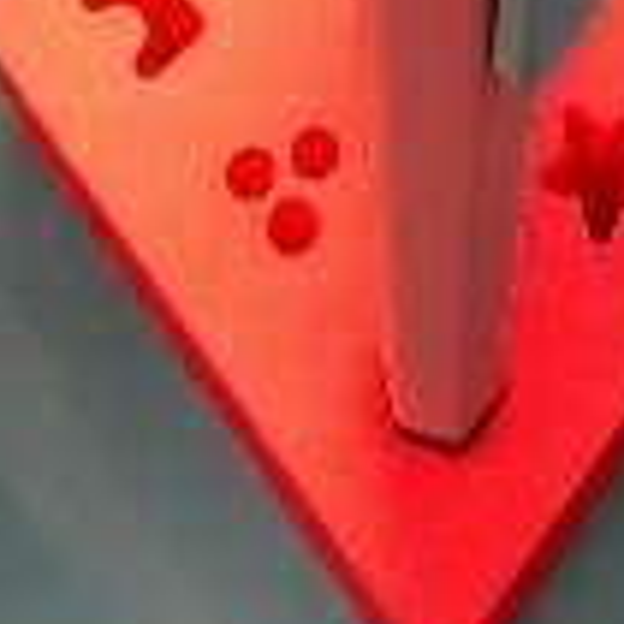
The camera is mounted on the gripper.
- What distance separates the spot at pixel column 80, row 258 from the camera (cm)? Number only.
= 33.9
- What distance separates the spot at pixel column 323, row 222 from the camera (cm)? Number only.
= 27.6
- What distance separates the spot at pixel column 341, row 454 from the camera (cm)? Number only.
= 25.3
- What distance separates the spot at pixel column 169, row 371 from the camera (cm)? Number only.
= 32.1
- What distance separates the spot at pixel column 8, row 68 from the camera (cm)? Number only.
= 30.9
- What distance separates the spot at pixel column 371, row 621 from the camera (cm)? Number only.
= 27.7
